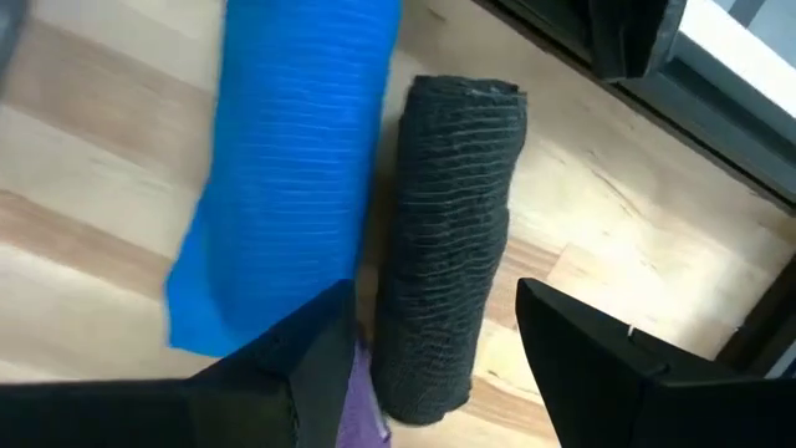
With y measured downward from the top of the image, whose center has the lower y number, the small blue roll seen at (300, 162) or the dark roll seen at (447, 237)?

the small blue roll

If the image were flipped vertically, which would be further left, the dark roll seen at (447, 237) or the small blue roll seen at (300, 162)?

the small blue roll

If your gaze crosses the photo side to side and lands on the small blue roll seen at (300, 162) later than the dark roll seen at (447, 237), which edge is it heading toward, left or right?

left

